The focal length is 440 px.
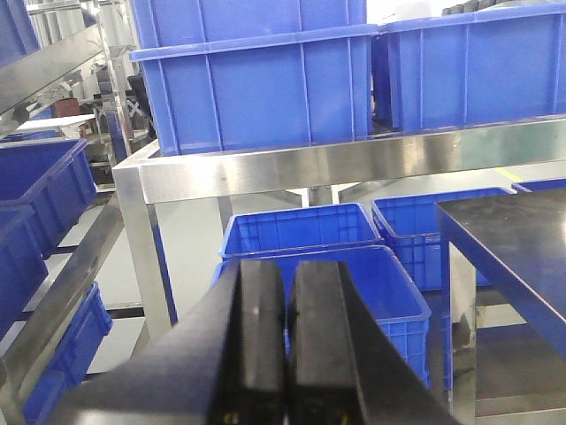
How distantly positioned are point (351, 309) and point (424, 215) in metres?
1.33

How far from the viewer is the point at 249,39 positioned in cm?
59.1

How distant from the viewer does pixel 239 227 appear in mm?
1373

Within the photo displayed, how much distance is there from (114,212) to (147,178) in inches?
21.56

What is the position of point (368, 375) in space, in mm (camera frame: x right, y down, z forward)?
(15, 30, 72)

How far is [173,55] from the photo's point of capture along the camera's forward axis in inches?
23.82

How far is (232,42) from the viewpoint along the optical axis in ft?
1.96

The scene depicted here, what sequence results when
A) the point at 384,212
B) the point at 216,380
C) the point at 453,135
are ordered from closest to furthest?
the point at 216,380, the point at 453,135, the point at 384,212

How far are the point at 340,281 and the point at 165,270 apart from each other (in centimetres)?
60.9

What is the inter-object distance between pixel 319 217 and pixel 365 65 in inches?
31.35

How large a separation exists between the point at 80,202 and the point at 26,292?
359mm

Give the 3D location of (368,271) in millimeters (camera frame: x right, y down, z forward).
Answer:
(228, 191, 1069)

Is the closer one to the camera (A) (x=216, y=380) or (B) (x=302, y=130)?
(A) (x=216, y=380)

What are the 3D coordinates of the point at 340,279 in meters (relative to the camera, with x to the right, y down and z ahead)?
(0.015, 0.020, 0.103)

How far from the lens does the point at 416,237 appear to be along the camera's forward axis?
3.578 ft

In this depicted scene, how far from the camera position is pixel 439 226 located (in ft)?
2.01

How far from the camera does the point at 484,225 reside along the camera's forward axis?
53.8cm

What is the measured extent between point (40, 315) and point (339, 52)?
69.0 cm

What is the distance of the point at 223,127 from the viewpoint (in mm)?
652

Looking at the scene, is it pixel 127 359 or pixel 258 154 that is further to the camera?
pixel 258 154

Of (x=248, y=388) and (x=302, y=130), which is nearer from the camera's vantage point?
(x=248, y=388)

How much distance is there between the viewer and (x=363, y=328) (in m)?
0.09

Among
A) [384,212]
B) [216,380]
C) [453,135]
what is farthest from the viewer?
[384,212]
